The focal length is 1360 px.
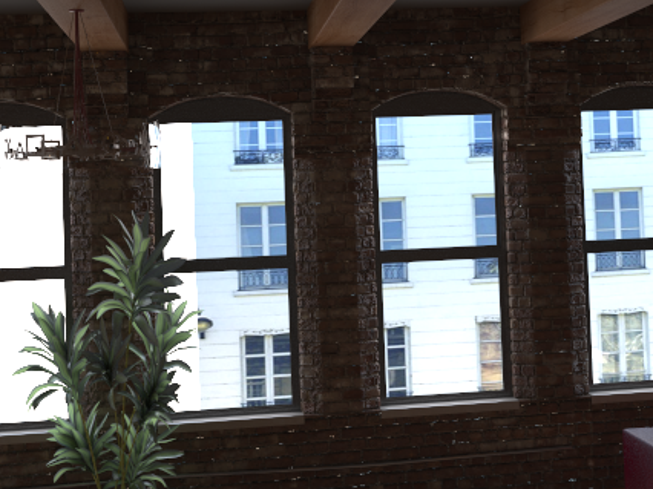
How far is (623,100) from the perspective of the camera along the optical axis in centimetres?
950

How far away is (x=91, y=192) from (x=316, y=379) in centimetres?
193

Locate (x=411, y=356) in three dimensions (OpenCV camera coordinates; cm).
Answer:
(59, 77, 944)

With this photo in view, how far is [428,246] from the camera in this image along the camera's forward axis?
9.45m

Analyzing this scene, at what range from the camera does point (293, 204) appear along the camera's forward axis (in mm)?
9321

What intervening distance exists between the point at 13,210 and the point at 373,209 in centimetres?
239

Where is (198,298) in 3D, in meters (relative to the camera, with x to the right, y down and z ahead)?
(-0.85, 0.35, 9.31)

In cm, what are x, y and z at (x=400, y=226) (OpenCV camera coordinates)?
(52, -13, 943)

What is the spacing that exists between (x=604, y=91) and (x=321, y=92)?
1994 mm

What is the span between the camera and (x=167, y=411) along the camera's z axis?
839 cm

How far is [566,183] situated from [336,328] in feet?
6.15

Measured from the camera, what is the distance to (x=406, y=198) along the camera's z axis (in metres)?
9.42

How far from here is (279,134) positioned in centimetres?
934

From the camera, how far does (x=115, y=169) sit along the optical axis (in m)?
7.32

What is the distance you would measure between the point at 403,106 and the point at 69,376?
2845mm

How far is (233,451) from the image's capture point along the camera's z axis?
9.19 metres

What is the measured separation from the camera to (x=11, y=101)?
8.98 m

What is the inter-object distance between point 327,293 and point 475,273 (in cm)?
107
